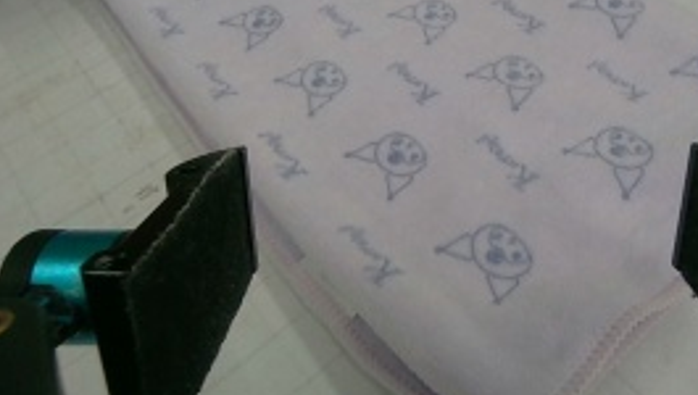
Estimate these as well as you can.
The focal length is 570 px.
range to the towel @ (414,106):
222 millimetres
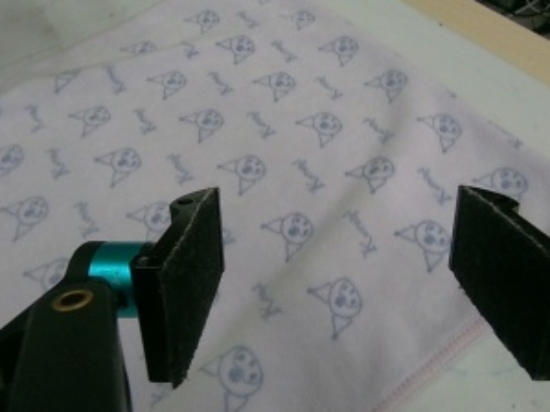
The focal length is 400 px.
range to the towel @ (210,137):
266 millimetres
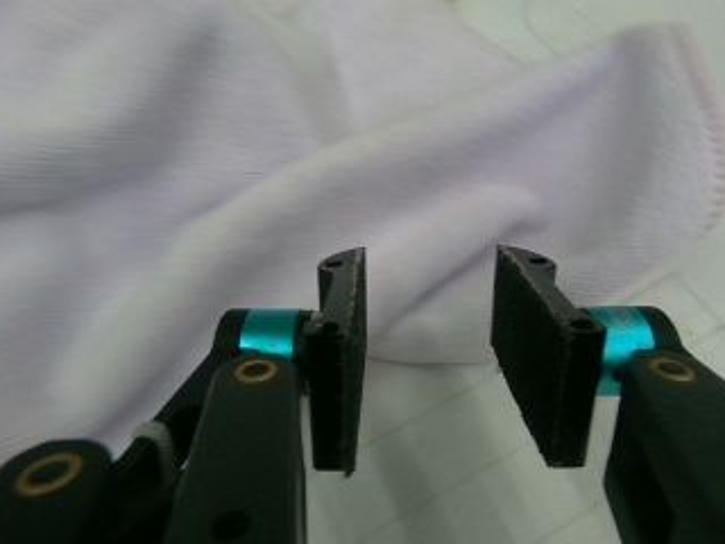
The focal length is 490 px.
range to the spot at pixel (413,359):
132 millimetres
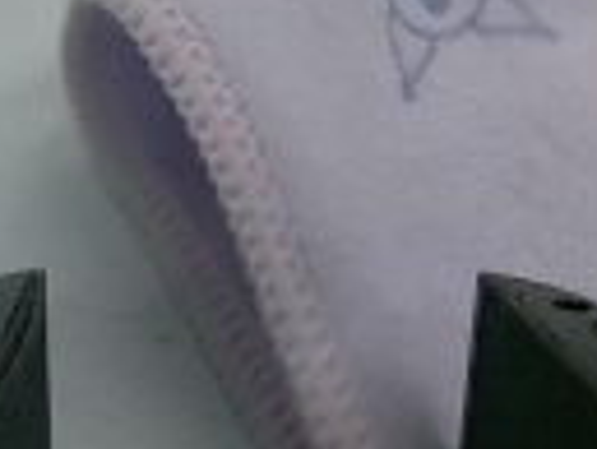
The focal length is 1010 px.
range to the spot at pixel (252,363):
99 millimetres
